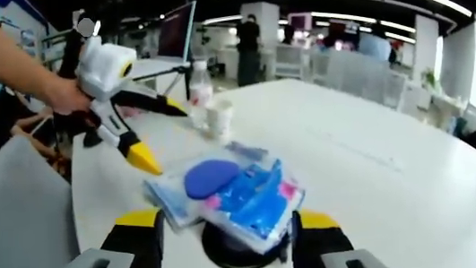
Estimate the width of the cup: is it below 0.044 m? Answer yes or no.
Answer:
No
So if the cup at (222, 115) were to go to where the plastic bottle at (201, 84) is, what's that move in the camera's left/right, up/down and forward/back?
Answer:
Left by 0.055 m; up by 0.082 m; forward by 0.050 m
